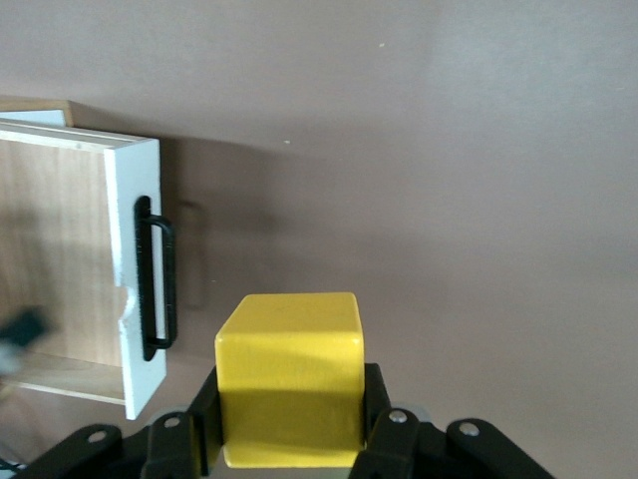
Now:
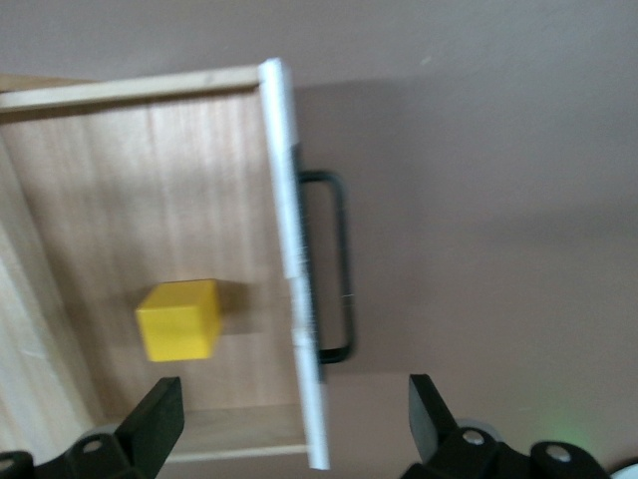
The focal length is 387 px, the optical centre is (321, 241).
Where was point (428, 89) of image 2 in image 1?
[288, 163]
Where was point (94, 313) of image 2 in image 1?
[0, 272]
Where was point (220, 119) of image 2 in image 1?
[102, 163]
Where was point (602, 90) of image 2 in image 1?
[412, 196]
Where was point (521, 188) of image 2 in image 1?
[349, 252]
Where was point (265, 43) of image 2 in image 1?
[175, 100]
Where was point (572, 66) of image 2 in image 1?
[392, 173]
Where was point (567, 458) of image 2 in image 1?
on the gripper
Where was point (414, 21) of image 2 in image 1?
[282, 112]
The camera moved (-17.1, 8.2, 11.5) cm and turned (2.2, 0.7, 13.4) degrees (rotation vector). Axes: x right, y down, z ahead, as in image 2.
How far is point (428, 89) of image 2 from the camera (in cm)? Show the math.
Match in image 1: (288, 163)
Lens distortion: small
Without the rotation = (288, 163) rotated by (-2.2, -0.7, -13.4) degrees = (268, 188)
Disparity in x = 268 - 428 = -160 px
Pixels from centre = 268 - 321 = -53 px
Depth = (focal length * move right - pixels from centre * move ahead) / disparity = (387 * (-17.1) - (-53) * 11.5) / (-160) = (-6617.7 - (-609.5)) / (-160) = -6008.2 / (-160) = 37.6 cm
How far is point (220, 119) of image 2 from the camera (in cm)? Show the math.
Match in image 1: (102, 163)
Lens distortion: small
Without the rotation = (102, 163) rotated by (-2.2, -0.7, -13.4) degrees = (86, 231)
Disparity in x = 86 - 220 = -134 px
Pixels from centre = 86 - 321 = -235 px
Depth = (focal length * move right - pixels from centre * move ahead) / disparity = (387 * (-17.1) - (-235) * 11.5) / (-134) = (-6617.7 - (-2702.5)) / (-134) = -3915.2 / (-134) = 29.2 cm
